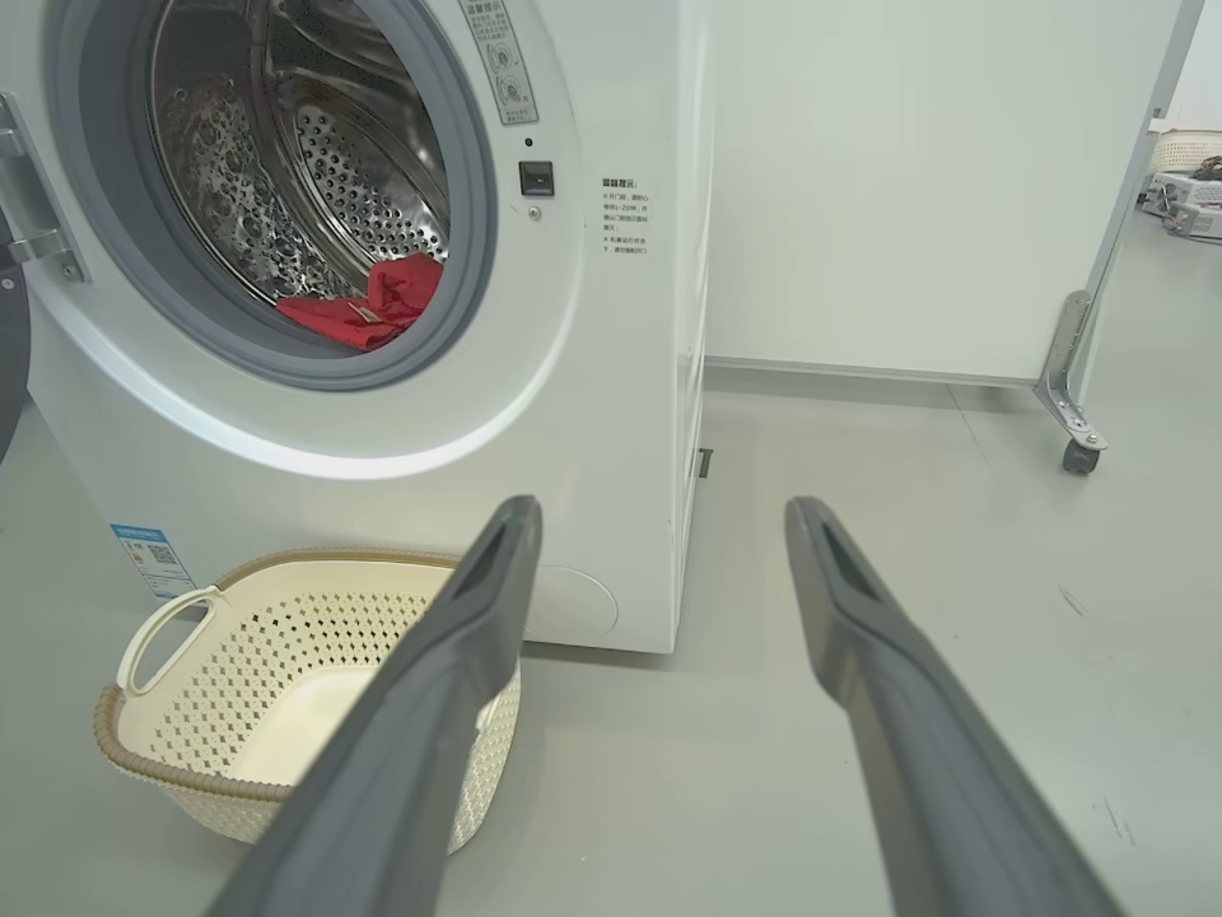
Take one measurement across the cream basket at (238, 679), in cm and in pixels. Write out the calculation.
Physical size ≈ 21.1 cm
Edges: (160, 786), (332, 551)
Apparent size = √((332 - 160)² + (786 - 551)²) = 291 px
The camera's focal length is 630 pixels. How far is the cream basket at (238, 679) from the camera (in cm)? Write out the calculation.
Depth = focal length × physical size / apparent size = 630 × 21.1 / 291 = 45.7 cm
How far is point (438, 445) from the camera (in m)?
0.494
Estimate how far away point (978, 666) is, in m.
0.603
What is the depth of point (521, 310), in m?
0.425
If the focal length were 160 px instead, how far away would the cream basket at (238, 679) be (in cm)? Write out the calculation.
Depth = focal length × physical size / apparent size = 160 × 21.1 / 291 = 11.6 cm
